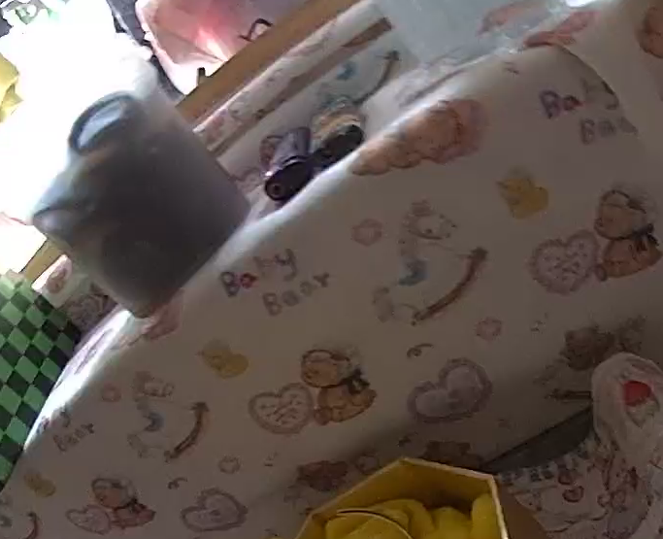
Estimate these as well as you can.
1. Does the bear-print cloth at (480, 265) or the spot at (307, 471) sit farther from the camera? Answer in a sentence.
The spot at (307, 471) is the more distant one.
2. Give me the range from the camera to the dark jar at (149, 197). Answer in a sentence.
It's roughly 0.239 meters from the lens.
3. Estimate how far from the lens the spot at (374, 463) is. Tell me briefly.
Somewhere near 0.259 meters.
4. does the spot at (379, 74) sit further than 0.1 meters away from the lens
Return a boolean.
True
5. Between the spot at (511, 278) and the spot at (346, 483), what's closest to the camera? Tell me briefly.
The spot at (511, 278).
